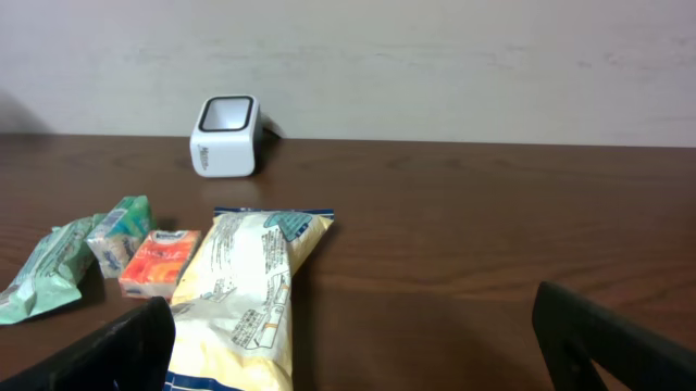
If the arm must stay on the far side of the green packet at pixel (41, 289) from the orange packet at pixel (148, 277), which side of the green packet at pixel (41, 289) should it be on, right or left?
left
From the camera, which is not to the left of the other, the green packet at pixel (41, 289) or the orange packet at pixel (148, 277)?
the orange packet
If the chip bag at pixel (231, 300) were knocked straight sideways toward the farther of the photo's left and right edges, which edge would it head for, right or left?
right
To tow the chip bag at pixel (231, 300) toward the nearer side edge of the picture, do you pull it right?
no
